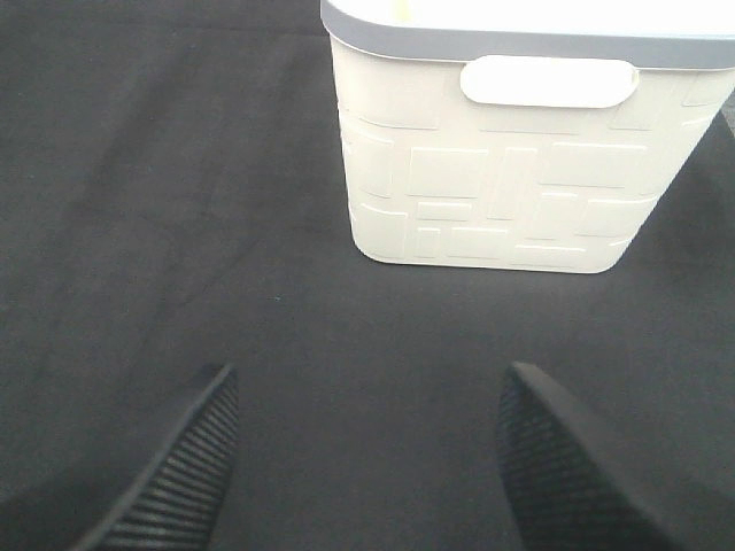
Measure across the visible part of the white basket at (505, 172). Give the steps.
Real size ≈ 21.7 cm
Edges: (341, 137), (702, 137)
Apparent size = 702 − 341 = 361 px
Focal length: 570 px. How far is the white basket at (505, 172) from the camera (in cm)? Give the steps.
Distance = focal length × real size / apparent size = 570 × 21.7 / 361 = 34.3 cm
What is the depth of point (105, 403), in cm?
37.2
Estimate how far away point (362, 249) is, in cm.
45.2
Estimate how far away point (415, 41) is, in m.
0.29
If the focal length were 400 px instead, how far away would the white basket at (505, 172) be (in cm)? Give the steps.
Distance = focal length × real size / apparent size = 400 × 21.7 / 361 = 24.0 cm
